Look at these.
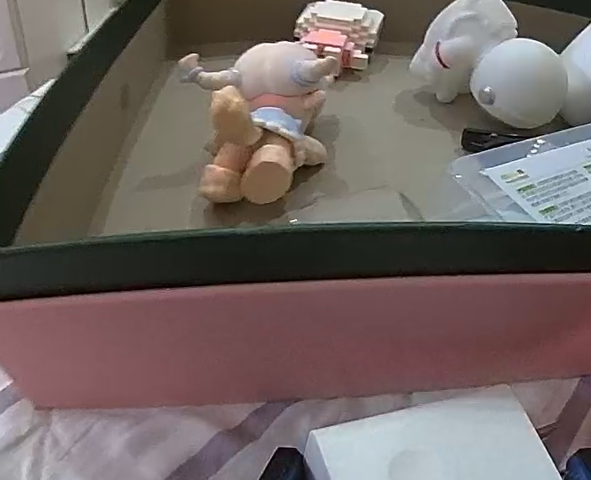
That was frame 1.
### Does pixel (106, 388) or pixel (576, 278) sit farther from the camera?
Pixel (106, 388).

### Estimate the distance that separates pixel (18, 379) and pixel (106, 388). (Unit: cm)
2.7 centimetres.

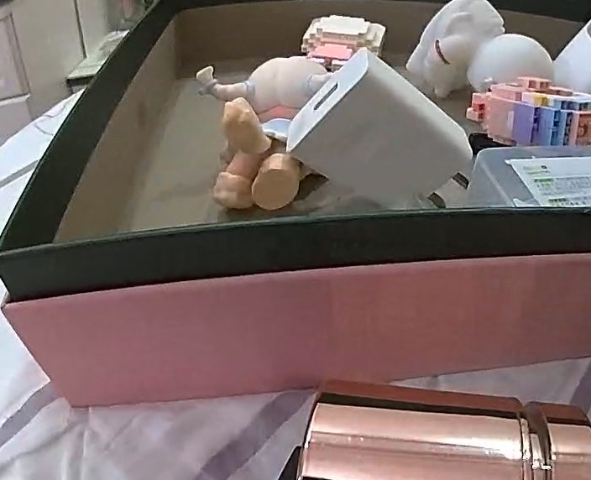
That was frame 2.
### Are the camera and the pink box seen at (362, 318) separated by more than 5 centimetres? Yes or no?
Yes.

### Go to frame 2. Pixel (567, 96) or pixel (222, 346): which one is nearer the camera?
Pixel (222, 346).

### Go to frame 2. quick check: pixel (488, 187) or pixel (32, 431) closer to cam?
Pixel (32, 431).

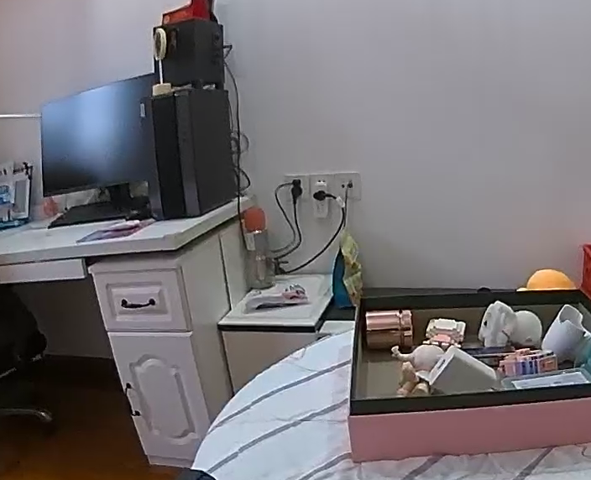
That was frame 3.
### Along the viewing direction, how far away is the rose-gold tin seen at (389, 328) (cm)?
56.9 centimetres.

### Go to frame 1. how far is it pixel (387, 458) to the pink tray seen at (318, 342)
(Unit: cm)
3.1 centimetres.

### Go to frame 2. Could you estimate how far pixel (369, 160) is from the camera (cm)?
16.5 centimetres.

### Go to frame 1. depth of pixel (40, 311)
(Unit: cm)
10.6 centimetres.

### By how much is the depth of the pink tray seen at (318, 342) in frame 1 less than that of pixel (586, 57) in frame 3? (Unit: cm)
125.3 centimetres.

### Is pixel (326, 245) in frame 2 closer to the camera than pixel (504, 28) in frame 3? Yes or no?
Yes.

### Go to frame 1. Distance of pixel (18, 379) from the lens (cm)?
12.4 centimetres.

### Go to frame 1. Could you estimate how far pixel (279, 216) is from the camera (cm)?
17.9 centimetres.

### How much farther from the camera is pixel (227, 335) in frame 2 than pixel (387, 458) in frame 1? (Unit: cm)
2.9 centimetres.

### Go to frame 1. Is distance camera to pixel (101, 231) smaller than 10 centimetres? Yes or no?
No.

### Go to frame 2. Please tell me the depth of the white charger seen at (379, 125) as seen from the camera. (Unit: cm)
15.7 centimetres.

